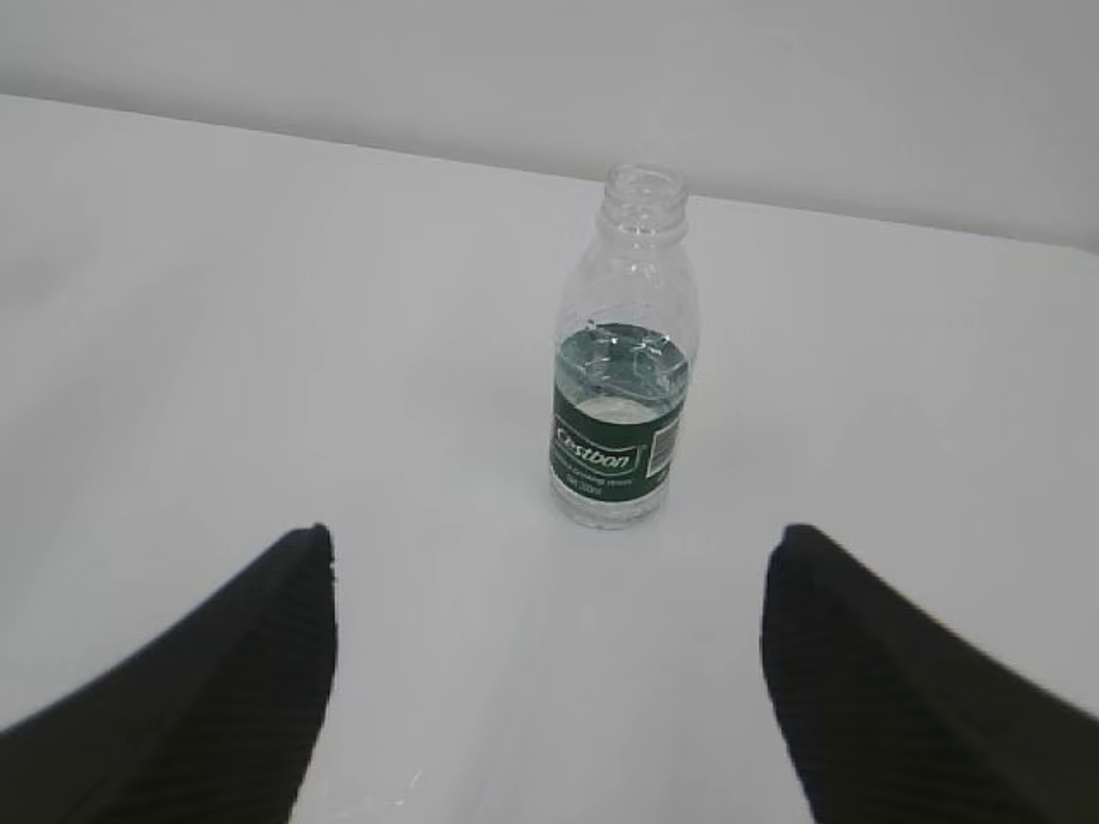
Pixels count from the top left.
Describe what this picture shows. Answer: An open clear plastic bottle with a green label stands on a white surface, with two dark gripper fingers reaching in from the bottom corners.
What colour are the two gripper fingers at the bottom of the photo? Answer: Black
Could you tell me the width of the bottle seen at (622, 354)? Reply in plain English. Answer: The estimated width of the bottle seen at (622, 354) is 56 millimetres.
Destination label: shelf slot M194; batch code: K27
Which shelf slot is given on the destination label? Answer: M194
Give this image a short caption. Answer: Uncapped water bottle before a gripper
